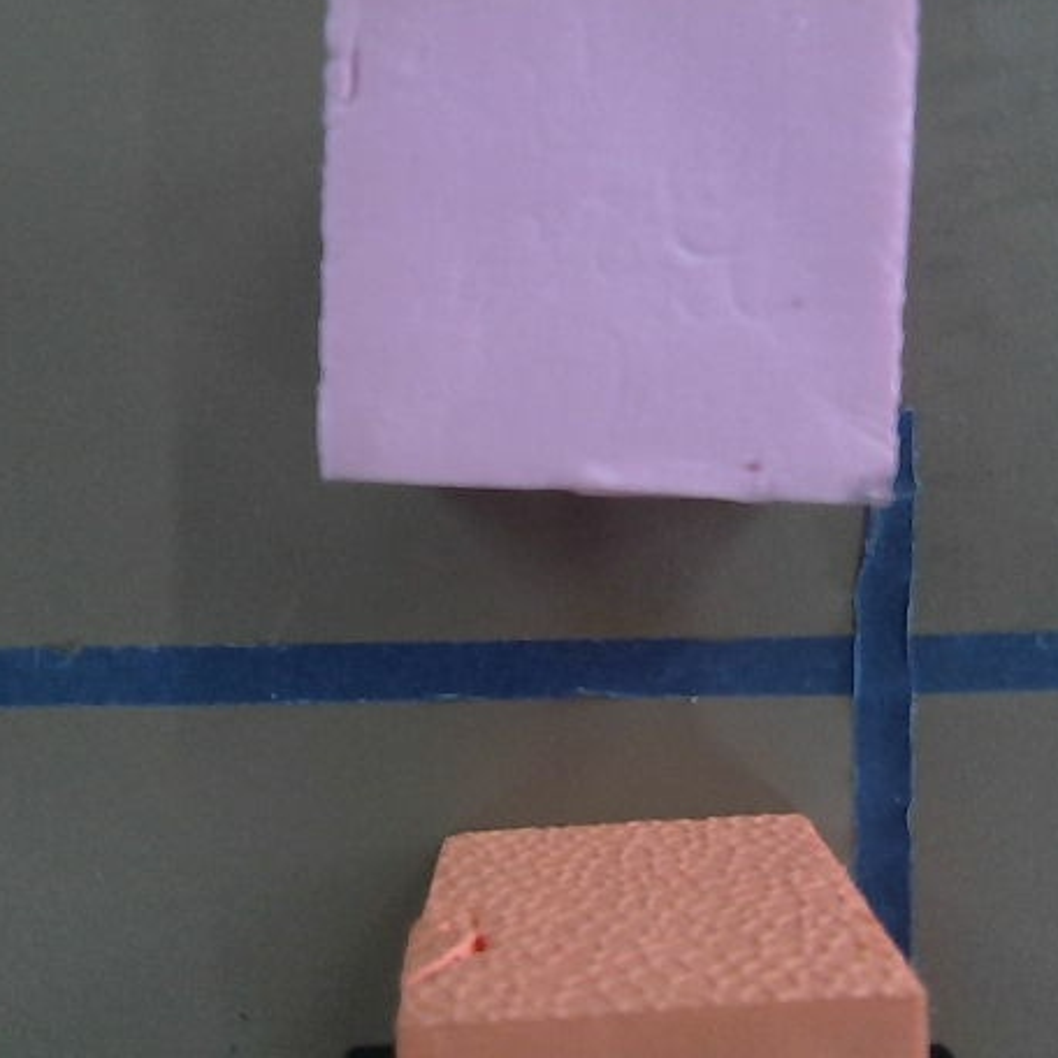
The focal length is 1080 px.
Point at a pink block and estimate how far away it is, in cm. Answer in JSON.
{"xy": [618, 193], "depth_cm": 11.1}
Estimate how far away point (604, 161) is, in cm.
11.1
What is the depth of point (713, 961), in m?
0.125
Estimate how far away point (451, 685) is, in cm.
17.3
